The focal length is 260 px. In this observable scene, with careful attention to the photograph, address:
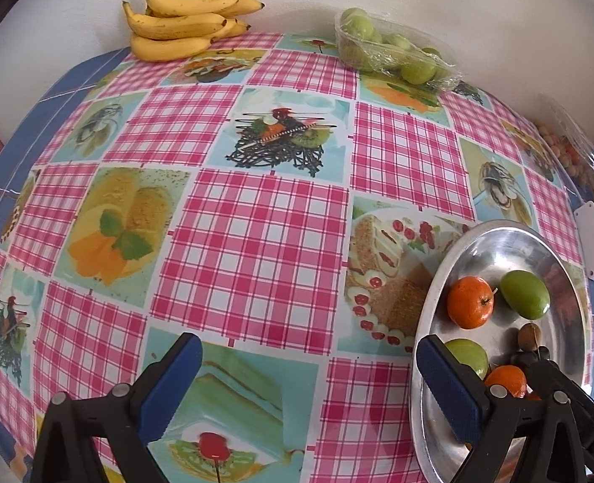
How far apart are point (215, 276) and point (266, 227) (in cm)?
4.9

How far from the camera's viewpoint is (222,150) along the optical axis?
8.25 inches

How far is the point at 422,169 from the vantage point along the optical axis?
0.216 meters

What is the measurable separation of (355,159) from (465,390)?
19.5 cm

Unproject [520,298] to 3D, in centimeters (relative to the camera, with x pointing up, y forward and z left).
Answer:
(-4.2, 14.4, -17.8)

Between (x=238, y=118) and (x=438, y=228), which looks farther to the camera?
(x=238, y=118)

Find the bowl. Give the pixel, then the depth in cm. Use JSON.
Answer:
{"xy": [509, 236], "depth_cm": 16.3}

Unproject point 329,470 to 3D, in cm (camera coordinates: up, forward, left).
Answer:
(-14.2, 11.4, -1.9)

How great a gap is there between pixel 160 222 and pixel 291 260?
10.6 centimetres

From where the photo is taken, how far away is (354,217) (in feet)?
0.616

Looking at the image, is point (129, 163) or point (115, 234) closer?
point (115, 234)

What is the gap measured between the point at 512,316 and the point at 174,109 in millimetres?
391

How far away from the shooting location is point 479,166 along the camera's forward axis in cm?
22.9

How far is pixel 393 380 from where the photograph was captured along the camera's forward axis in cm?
14.2

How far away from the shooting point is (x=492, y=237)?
0.527 feet

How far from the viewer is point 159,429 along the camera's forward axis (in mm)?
60

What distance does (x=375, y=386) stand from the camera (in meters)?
0.139

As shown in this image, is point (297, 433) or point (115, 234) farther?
point (115, 234)
